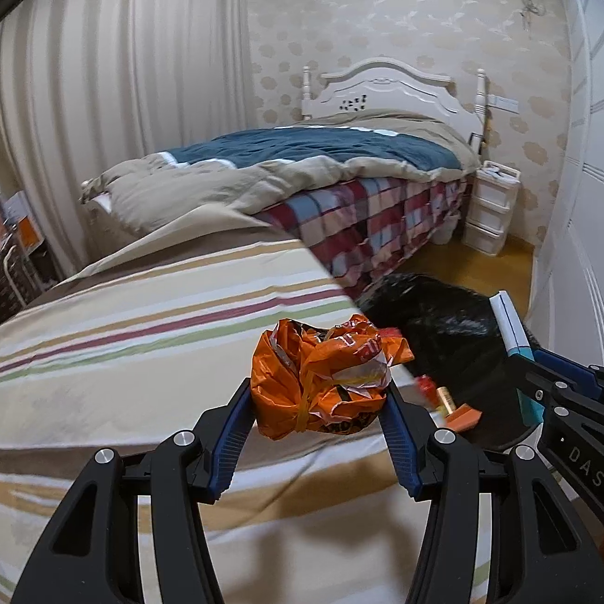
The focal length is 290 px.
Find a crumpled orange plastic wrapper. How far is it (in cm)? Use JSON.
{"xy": [321, 371], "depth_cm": 9.3}
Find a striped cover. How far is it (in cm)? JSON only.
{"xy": [126, 353], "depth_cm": 21.6}
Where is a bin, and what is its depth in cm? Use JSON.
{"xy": [442, 325], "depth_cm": 39.8}
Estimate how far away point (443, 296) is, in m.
0.398
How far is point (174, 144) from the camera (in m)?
1.628
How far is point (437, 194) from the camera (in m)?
1.107
